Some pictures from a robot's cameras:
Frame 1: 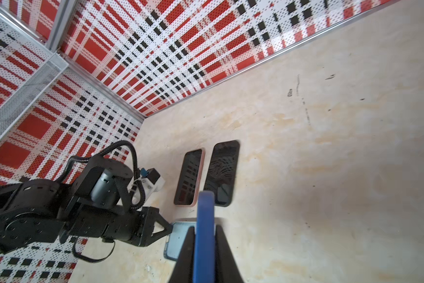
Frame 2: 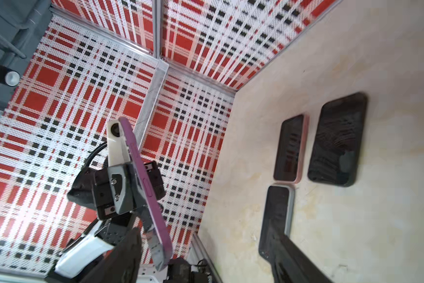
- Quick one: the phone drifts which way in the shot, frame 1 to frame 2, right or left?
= right
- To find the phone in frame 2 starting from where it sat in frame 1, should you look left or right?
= right
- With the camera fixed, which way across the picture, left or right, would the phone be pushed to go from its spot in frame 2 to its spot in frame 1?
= left
